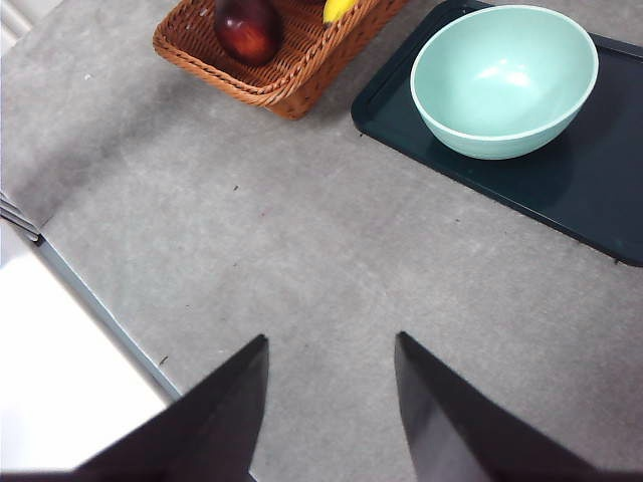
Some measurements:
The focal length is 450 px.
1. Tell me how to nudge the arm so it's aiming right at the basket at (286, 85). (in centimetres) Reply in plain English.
Move 3.4 centimeters to the left and 5.6 centimeters up.
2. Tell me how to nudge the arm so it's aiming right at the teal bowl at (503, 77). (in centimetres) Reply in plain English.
Move 13.9 centimeters to the right and 6.1 centimeters up.
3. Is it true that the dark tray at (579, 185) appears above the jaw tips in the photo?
Yep.
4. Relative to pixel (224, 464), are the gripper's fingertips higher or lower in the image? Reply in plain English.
The gripper's fingertips are higher in the image.
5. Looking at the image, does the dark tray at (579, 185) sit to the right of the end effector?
Yep
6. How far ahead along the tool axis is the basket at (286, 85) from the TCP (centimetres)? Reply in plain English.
Around 27.7 centimeters forward.
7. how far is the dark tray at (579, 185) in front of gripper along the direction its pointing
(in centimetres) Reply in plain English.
Approx. 20.5 centimeters.
